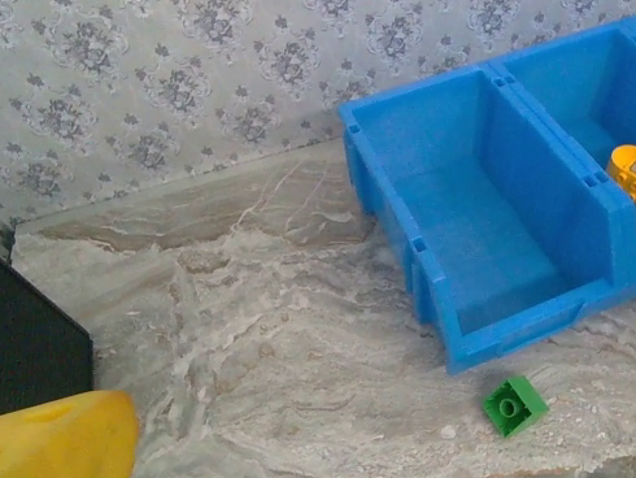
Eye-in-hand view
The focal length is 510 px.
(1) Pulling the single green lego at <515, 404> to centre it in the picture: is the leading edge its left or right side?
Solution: left
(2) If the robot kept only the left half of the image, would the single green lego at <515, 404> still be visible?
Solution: no
